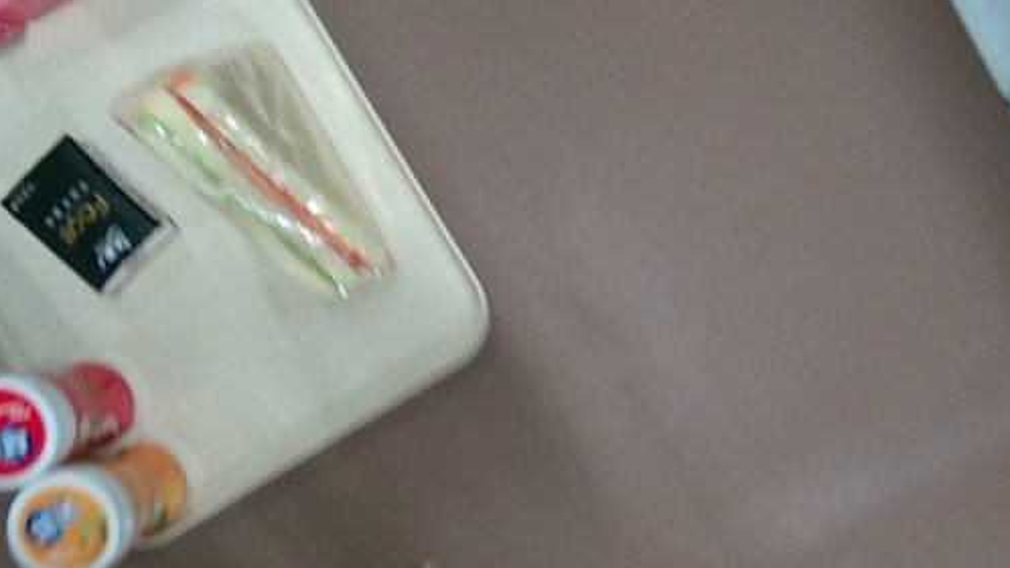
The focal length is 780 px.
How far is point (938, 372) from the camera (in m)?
0.477
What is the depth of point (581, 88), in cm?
45.7
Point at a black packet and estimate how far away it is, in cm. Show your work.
Pixel: (71, 201)
Edge pixels: (35, 167), (136, 261)
Apparent size = √((136 - 35)² + (261 - 167)²) = 138 px
True size ≈ 7.3 cm
Distance = focal length · true size / apparent size = 780 · 7.3 / 138 = 41.3 cm
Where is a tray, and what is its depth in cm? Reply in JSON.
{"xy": [256, 370], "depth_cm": 45.8}
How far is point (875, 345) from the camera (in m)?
0.475
